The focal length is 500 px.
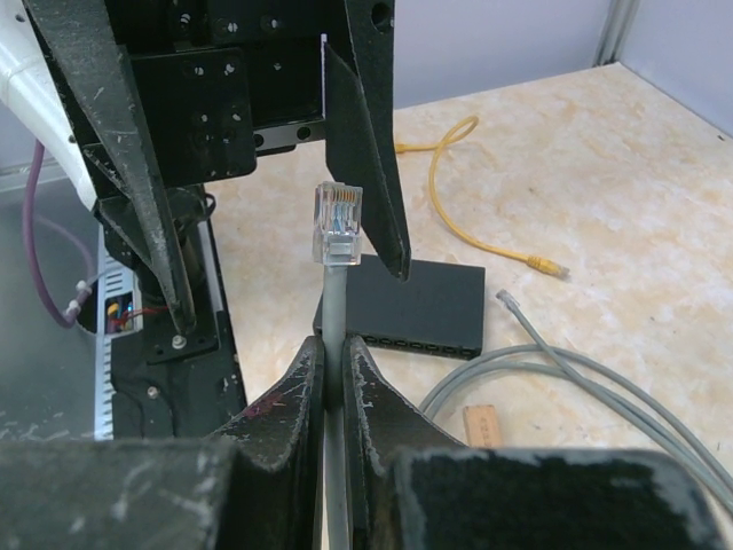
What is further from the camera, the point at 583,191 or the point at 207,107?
the point at 583,191

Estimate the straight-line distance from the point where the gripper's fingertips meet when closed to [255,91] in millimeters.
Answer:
102

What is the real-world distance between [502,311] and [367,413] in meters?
0.441

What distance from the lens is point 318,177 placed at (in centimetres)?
65.9

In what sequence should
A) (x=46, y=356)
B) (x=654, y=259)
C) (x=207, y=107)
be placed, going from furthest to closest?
(x=654, y=259) > (x=46, y=356) > (x=207, y=107)

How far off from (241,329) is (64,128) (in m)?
0.236

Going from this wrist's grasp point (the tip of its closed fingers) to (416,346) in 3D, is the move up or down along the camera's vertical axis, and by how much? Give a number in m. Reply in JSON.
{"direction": "down", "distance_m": 0.045}

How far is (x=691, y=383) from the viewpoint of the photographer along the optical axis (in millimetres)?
448

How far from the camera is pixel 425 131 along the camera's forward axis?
722 millimetres

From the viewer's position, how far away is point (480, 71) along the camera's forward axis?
83.7cm

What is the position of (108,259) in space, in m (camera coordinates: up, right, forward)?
(0.018, -0.298, 0.559)

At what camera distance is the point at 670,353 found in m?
0.468

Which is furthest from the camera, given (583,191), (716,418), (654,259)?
(583,191)

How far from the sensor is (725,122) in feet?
2.390

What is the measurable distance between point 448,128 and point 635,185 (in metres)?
0.259

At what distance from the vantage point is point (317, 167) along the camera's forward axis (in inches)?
26.44

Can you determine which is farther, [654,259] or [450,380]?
[654,259]

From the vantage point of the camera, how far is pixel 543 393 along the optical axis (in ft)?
1.459

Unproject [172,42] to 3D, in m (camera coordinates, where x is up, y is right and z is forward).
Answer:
(0.079, -0.066, 0.166)

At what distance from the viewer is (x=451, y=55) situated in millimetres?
797

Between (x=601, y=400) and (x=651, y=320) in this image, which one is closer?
(x=601, y=400)

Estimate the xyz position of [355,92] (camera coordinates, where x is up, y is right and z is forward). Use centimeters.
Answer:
(5.7, -0.4, 15.4)

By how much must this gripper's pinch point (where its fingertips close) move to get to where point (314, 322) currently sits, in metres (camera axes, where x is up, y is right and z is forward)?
(-0.024, -0.041, 0.322)

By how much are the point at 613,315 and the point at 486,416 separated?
185mm

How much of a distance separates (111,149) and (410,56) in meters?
0.728

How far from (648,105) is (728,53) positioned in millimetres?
111

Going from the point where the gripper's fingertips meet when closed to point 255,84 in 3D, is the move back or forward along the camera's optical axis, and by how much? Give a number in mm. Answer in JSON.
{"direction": "forward", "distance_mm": 33}
